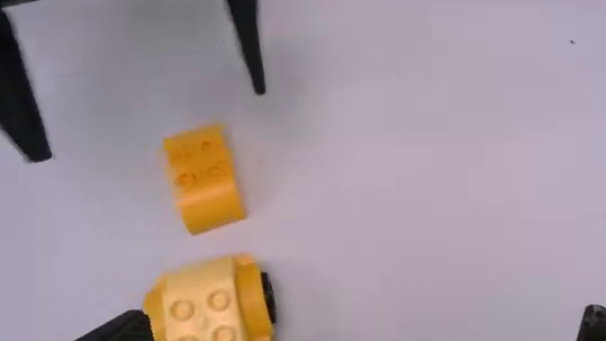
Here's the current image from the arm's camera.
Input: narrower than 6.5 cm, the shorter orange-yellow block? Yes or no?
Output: yes
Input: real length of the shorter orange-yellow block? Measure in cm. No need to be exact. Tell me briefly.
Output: 6 cm end to end.
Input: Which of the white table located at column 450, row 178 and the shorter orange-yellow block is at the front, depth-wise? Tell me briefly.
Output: the shorter orange-yellow block
